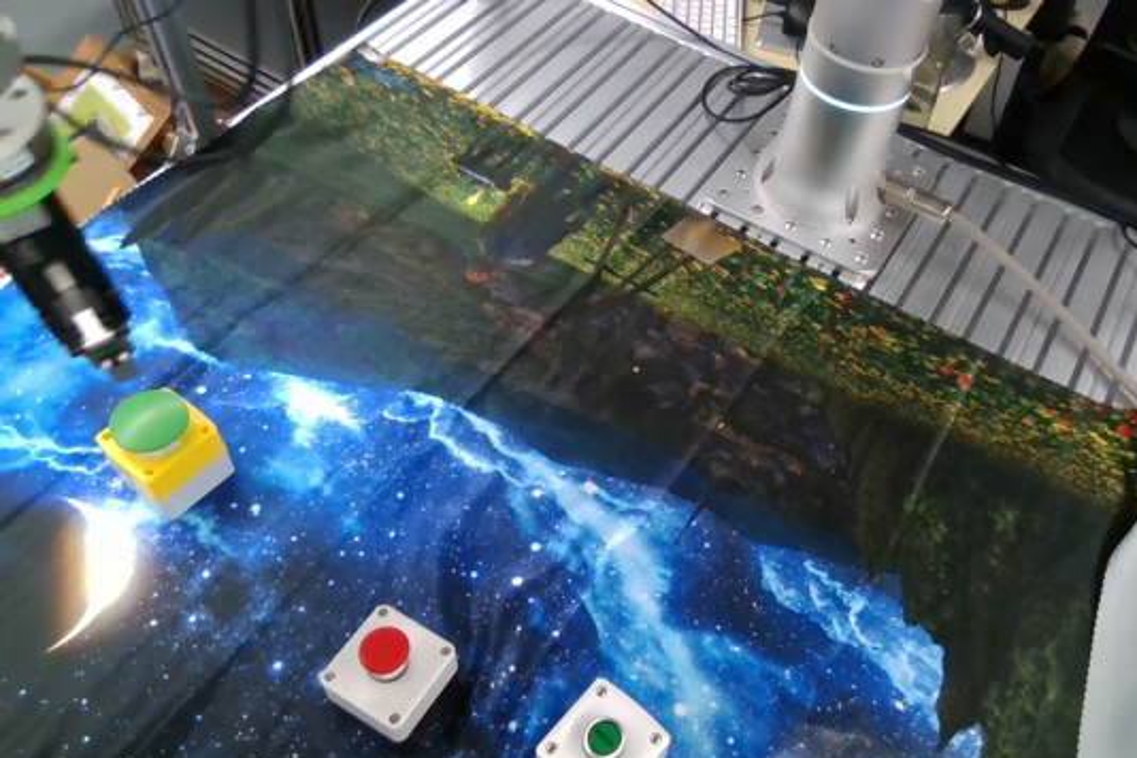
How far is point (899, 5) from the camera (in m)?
0.924
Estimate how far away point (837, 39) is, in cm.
97.2
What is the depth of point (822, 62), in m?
1.003
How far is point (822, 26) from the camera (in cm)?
98.3
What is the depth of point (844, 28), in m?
0.960
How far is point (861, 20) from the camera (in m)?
0.945
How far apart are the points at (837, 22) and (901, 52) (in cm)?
7.1
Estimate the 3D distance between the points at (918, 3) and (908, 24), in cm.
2.3
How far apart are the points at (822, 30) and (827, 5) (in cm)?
2.6
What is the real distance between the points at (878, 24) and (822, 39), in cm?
6.7
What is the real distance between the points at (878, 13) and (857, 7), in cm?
2.2
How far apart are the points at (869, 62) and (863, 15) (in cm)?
5.0
